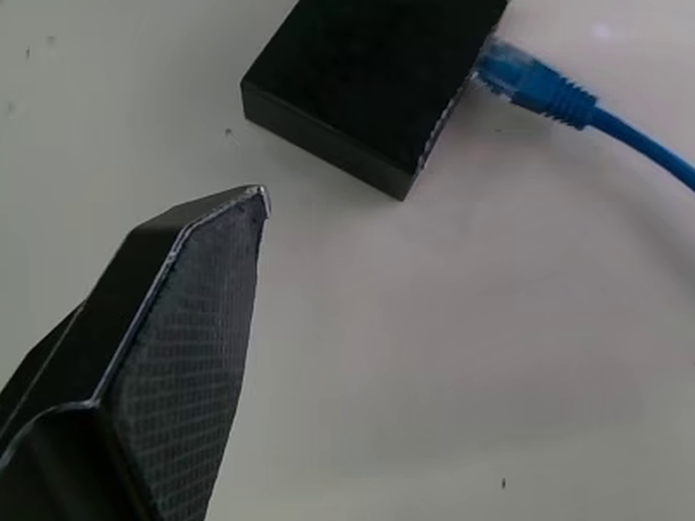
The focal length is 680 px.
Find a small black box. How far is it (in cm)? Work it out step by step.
Position in the image: (359, 78)
Edge pixels: (289, 13), (456, 101)
Size in the image = sqrt((456 - 289)^2 + (101 - 13)^2) = 189 px
True size: about 4.5 cm
Depth = focal length * true size / size in the image = 680 * 4.5 / 189 = 16.2 cm
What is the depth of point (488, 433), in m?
0.150
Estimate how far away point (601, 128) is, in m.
0.181
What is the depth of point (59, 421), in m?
0.056
